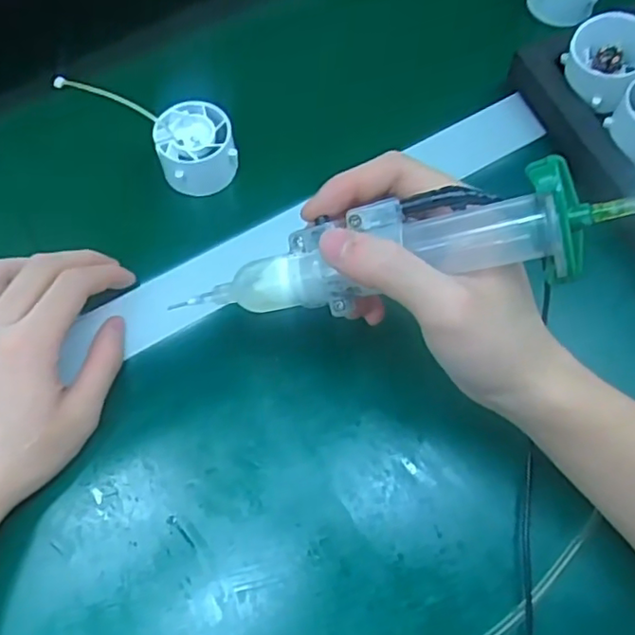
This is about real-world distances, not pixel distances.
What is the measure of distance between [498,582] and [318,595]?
0.095 metres

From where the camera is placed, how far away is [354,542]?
330 mm

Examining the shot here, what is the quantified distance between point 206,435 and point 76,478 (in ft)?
0.240

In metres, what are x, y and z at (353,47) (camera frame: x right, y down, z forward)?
(0.031, -0.236, 0.545)

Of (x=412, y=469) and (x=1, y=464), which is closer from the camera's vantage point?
(x=1, y=464)

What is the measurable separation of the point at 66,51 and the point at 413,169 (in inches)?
15.05

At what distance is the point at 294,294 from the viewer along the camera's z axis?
28.4 cm

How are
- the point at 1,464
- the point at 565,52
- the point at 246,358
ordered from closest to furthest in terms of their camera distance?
the point at 1,464 < the point at 246,358 < the point at 565,52

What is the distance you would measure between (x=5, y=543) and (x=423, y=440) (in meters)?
0.230

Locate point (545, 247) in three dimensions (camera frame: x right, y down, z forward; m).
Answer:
(0.091, -0.028, 0.247)

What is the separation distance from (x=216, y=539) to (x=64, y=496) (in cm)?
8.5

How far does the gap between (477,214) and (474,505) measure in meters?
0.167

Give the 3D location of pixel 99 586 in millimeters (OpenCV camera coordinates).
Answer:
(-113, 140, 314)

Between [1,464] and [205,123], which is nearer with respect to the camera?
[1,464]

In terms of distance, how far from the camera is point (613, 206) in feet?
0.792

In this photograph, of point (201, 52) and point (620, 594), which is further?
point (201, 52)

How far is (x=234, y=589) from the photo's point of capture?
1.046 ft

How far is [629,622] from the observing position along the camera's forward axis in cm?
31.4

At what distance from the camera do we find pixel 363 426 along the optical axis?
0.356 m

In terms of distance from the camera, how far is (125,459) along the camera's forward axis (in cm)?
33.9

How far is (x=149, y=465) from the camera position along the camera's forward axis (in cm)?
33.9

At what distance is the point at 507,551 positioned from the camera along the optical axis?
325 mm

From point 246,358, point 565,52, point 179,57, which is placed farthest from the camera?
point 179,57
